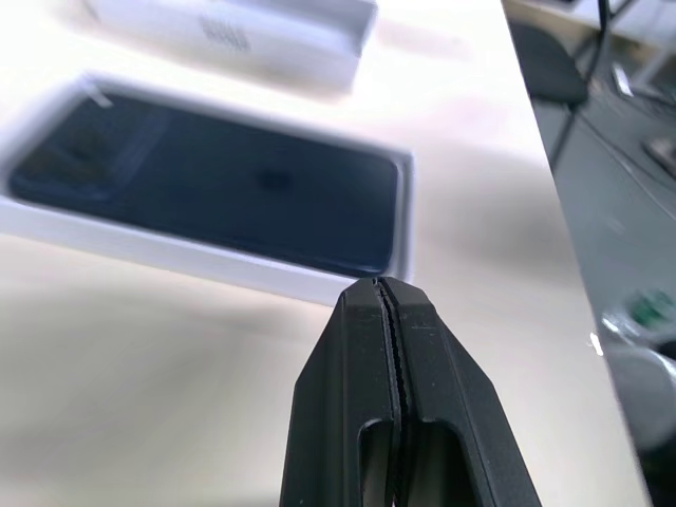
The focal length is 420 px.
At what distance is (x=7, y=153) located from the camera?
0.600 ft

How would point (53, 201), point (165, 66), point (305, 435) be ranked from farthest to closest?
point (165, 66), point (53, 201), point (305, 435)

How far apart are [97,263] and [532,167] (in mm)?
254

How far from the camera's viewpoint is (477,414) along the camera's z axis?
0.194ft

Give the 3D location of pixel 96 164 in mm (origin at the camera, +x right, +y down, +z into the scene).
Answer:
(-109, -41, 186)

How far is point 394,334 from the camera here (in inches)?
2.78

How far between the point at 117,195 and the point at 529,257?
201 mm

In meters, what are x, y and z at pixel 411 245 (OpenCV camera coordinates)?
(0.035, -0.004, 0.196)

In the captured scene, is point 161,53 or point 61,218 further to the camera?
point 161,53

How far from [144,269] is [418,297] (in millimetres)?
126

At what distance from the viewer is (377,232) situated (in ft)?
0.631

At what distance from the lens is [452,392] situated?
0.199ft

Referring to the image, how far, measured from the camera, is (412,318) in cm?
7.3

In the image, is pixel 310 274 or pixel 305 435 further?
pixel 310 274

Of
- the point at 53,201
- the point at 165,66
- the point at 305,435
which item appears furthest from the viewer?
the point at 165,66

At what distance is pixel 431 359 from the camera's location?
0.065m

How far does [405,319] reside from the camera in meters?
0.073

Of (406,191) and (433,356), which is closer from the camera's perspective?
(433,356)

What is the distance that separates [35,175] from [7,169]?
0.013 meters

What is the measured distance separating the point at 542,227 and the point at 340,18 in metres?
0.227

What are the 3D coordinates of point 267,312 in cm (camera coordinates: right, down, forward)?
(-2.7, 2.3, 16.4)

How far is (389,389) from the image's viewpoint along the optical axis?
0.198 feet
